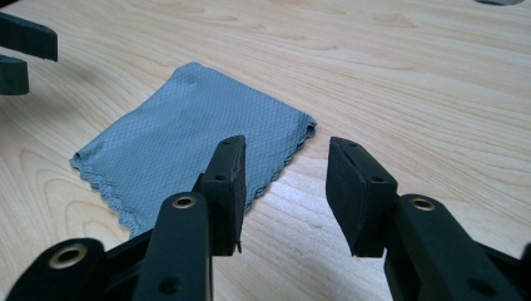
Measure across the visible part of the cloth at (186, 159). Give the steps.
Real span ≈ 12.3 cm
Edge pixels: (119, 215), (265, 95)
Span in the image = √((265 - 119)² + (215 - 95)²) = 189 px
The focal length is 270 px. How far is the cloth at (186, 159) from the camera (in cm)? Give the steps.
Depth = focal length × real span / span in the image = 270 × 12.3 / 189 = 17.6 cm
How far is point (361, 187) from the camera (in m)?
0.072
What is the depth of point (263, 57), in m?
0.242
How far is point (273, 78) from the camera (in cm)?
22.2
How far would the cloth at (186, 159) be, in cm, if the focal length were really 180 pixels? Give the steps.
Depth = focal length × real span / span in the image = 180 × 12.3 / 189 = 11.7 cm
